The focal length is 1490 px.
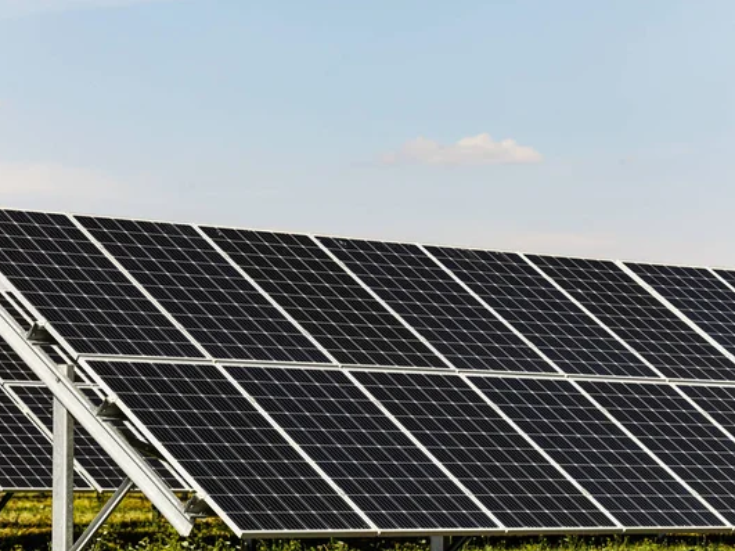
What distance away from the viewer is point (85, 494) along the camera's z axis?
46.4m

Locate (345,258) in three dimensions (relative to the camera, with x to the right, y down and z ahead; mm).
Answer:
(-384, -300, 25844)

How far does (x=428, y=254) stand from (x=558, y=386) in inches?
176

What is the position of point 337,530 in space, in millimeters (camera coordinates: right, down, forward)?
(-373, 3125, 18219)

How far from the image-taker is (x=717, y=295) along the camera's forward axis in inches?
1203

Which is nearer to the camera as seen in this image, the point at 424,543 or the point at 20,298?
the point at 20,298

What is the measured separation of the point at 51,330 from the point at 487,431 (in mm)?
6481

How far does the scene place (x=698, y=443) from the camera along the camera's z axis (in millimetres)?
23768

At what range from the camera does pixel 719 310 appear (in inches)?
1168

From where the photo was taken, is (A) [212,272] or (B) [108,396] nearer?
(B) [108,396]

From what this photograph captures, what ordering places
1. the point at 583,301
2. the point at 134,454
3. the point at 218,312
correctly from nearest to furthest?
the point at 134,454, the point at 218,312, the point at 583,301

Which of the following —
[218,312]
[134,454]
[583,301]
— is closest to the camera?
[134,454]

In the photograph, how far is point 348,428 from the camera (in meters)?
20.5

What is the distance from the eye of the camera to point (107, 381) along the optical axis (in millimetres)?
19295

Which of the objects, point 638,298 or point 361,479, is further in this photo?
point 638,298

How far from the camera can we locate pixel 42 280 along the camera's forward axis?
20.9 metres

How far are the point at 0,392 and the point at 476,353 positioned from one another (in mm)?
14948

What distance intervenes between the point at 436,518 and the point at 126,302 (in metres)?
5.60

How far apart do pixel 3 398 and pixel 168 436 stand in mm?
17016

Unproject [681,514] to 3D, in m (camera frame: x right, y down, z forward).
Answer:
(4.54, 3.45, 21.53)

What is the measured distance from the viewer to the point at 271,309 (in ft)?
75.7

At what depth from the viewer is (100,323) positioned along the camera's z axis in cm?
2069

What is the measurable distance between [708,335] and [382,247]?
6.47m
